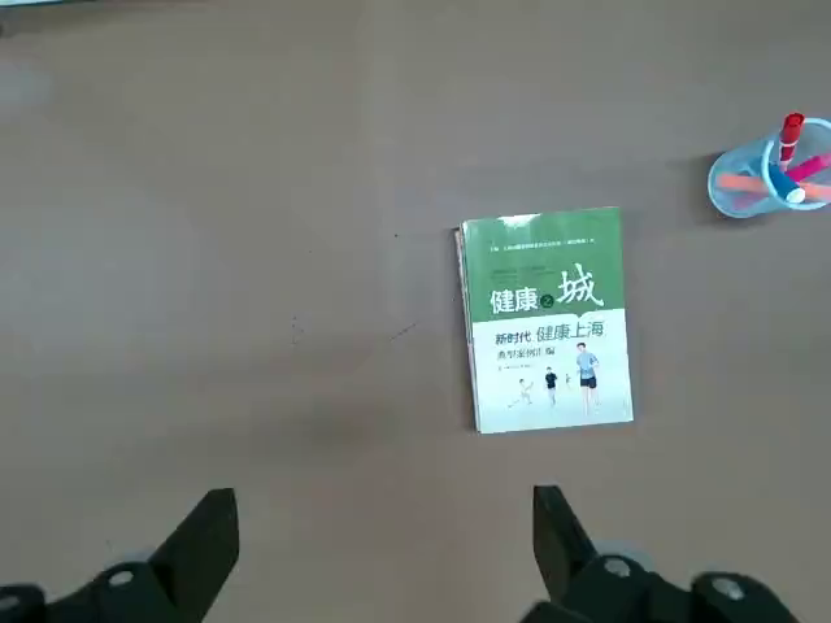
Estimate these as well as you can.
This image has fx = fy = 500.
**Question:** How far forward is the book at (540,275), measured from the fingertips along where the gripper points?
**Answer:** Close to 40.7 centimetres.

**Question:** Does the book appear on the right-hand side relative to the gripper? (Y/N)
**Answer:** Y

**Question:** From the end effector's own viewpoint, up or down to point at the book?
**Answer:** Up, as the camera sees it.

